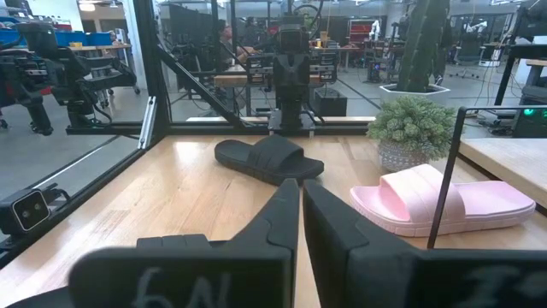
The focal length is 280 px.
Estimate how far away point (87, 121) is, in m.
0.802
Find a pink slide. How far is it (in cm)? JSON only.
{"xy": [485, 205], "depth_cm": 38.3}
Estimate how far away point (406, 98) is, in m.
0.509
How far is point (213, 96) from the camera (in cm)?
74.2
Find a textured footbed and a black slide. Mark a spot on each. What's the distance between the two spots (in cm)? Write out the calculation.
Textured footbed: pixel (299, 168), depth ≈ 50.0 cm
Black slide: pixel (272, 161), depth ≈ 49.7 cm
Difference in the image plane ≈ 5.1 cm
Depth difference = 50.0 - 49.7 = 0.3 cm
Total distance = √(difference in the image plane² + depth difference²) = √(5.1² + 0.3²) = 5.1 cm
